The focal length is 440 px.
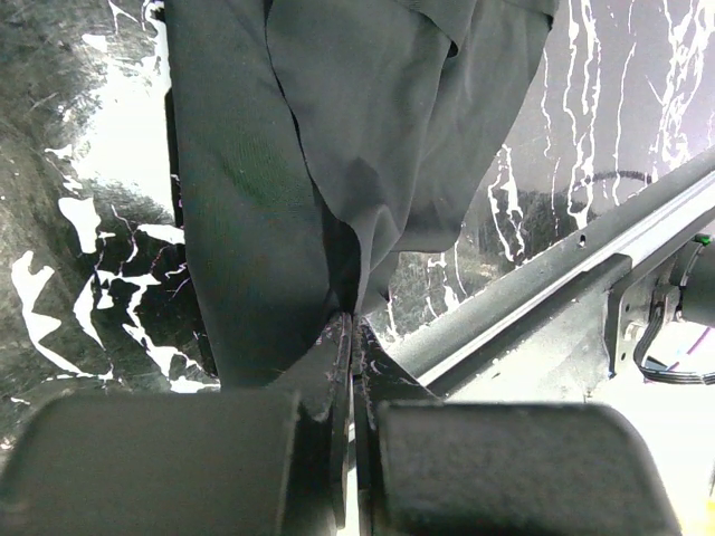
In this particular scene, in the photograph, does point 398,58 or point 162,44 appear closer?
point 162,44

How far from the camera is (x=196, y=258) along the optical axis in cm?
12.4

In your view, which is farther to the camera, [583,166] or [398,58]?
[583,166]

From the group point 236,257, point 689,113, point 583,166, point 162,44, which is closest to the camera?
point 162,44

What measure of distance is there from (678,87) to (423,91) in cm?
22.1

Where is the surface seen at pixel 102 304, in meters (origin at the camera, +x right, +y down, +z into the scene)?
(-0.068, 0.009, 0.115)

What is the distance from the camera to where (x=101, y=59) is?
10.2 cm

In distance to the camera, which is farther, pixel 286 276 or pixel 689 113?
pixel 689 113

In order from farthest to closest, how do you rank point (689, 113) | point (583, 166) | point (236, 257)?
point (689, 113)
point (583, 166)
point (236, 257)

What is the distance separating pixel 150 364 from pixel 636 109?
278 mm

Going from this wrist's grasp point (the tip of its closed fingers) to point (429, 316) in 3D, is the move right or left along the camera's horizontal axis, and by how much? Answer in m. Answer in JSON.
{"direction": "right", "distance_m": 0.033}

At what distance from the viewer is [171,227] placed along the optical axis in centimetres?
12.0

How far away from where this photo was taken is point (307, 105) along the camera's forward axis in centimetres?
13.2

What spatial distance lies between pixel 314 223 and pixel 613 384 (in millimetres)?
281

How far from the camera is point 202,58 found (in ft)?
0.364

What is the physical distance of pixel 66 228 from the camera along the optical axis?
106 mm

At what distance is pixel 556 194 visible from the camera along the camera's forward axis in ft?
0.731

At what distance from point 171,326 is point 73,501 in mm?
103

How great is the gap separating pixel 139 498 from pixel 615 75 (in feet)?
0.898

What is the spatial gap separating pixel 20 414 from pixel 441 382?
167 mm

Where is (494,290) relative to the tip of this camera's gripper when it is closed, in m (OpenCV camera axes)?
(0.076, -0.009, 0.091)

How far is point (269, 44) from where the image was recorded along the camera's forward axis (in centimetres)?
12.1

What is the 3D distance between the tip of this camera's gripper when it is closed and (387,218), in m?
0.040

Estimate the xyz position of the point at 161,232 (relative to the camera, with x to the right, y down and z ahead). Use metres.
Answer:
(-0.054, -0.011, 0.119)

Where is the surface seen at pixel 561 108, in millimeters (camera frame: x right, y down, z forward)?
(97, -78, 207)

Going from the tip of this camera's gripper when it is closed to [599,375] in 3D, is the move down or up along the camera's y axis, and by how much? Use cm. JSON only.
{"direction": "down", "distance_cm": 5.2}

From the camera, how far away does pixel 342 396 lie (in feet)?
0.280
